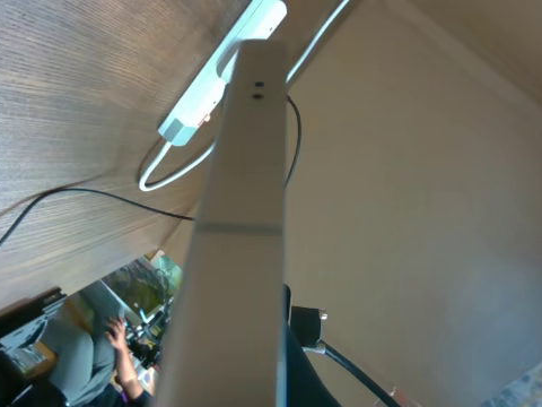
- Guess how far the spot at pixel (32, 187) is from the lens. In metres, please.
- Somewhere near 0.312 metres.
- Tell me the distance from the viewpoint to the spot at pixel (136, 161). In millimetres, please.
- Somewhere near 446 millimetres.
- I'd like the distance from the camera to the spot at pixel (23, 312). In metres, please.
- The depth is 0.482 metres.
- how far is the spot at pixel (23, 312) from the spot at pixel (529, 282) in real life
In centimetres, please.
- About 91.7 centimetres apart.
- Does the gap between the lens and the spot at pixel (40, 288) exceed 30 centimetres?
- Yes
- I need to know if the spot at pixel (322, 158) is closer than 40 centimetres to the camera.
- No
